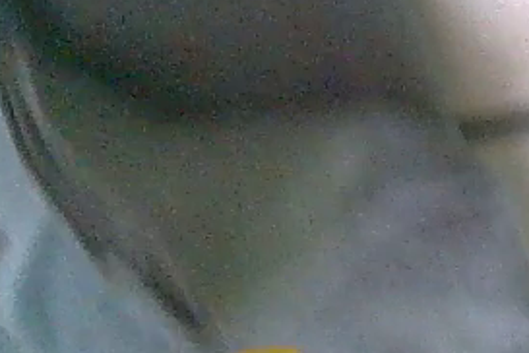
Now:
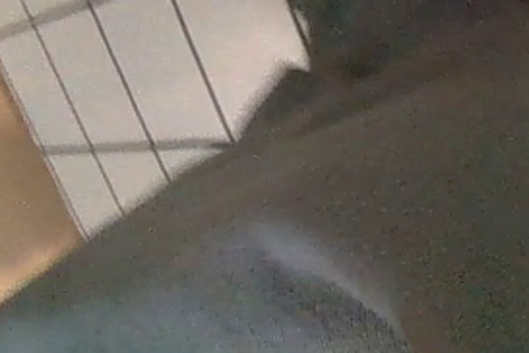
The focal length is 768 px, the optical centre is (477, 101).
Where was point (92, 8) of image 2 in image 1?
out of view
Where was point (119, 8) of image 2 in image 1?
out of view
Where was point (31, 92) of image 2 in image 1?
out of view
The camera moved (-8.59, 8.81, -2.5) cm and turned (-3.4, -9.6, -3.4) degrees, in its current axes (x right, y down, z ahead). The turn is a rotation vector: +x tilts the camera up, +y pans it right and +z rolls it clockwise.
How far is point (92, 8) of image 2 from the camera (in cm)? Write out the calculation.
Match in image 1: out of view, so can't triangulate
Depth by eye ≈ 48.3 cm
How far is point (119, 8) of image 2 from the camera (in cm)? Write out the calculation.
Match in image 1: out of view, so can't triangulate
Depth by eye ≈ 45.8 cm
